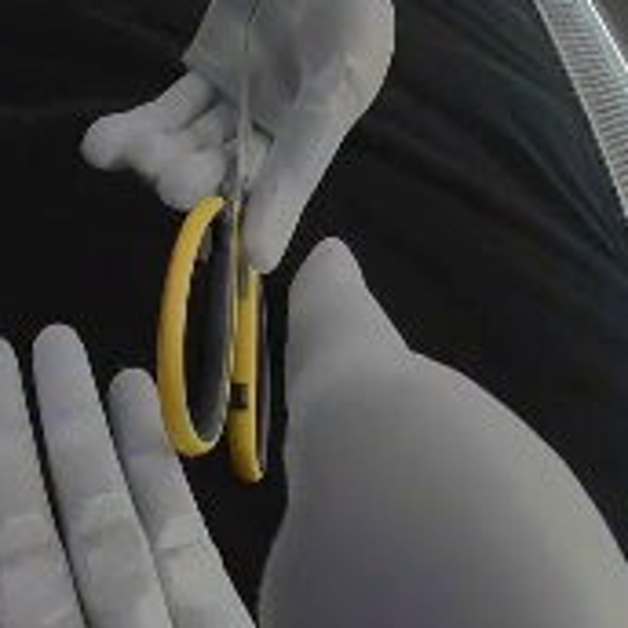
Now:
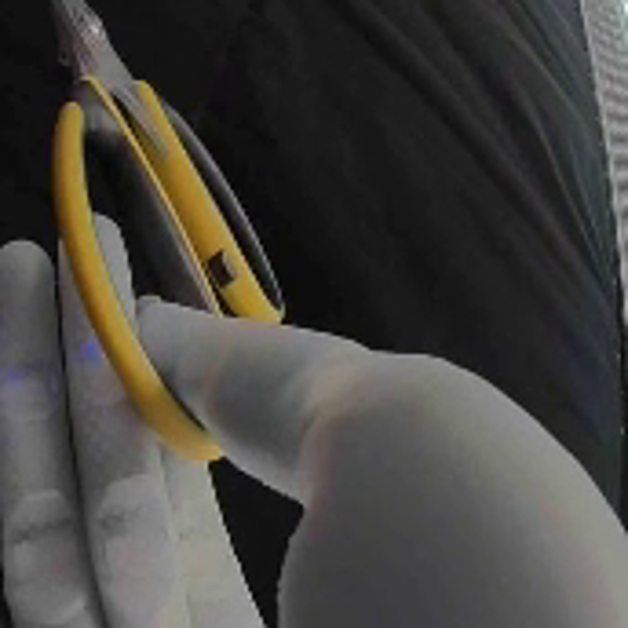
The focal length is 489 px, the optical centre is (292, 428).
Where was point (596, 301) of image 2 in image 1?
[618, 282]
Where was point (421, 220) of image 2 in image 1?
[432, 295]
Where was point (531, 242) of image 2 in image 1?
[540, 258]
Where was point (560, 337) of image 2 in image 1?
[590, 337]
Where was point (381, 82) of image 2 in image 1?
[361, 174]
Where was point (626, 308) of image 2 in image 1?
out of view
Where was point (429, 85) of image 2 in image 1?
[406, 153]
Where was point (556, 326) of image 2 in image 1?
[584, 328]
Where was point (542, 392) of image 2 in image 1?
[585, 402]
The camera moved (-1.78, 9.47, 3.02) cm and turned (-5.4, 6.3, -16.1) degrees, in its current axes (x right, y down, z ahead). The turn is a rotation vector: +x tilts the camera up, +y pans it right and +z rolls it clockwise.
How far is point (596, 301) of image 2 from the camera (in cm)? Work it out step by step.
In image 1: (618, 282)
Lens distortion: too large to triangulate
Depth by eye ~ 129.0 cm
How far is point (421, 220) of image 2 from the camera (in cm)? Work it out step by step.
In image 1: (432, 295)
Lens distortion: too large to triangulate
Depth by eye ~ 86.7 cm
